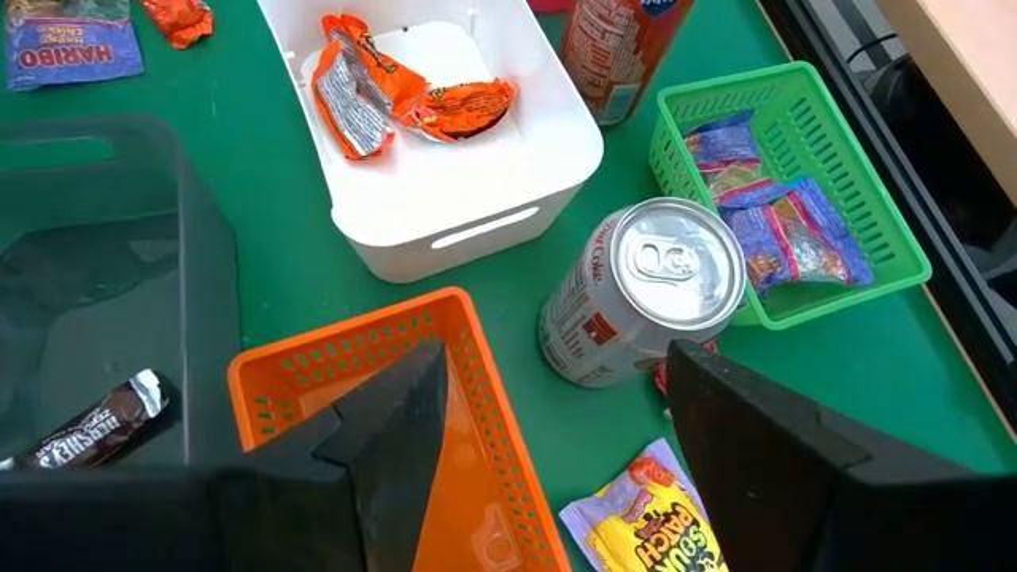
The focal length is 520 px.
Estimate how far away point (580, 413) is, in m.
0.294
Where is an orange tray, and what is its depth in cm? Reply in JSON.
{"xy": [464, 463], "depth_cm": 27.7}
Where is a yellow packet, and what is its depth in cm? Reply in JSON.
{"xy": [652, 517], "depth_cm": 26.0}
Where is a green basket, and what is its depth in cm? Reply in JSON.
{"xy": [827, 175], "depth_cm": 32.7}
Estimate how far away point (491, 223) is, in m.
0.266
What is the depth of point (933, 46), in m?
0.407
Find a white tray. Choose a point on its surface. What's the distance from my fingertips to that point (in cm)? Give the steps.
Where the fingertips would meet: pixel (555, 374), depth ~ 10.9 cm
White tray: pixel (475, 189), depth ~ 32.9 cm
Ahead = object depth - fingertip depth = 32.9 - 10.9 = 22.0 cm
Right of the fingertips ~ -2.9 cm
Down from the fingertips ~ -8.0 cm
Total distance = sqrt(ahead**2 + right**2 + down**2) = sqrt(22.0**2 + (-2.9)**2 + (-8.0)**2) = 23.6 cm
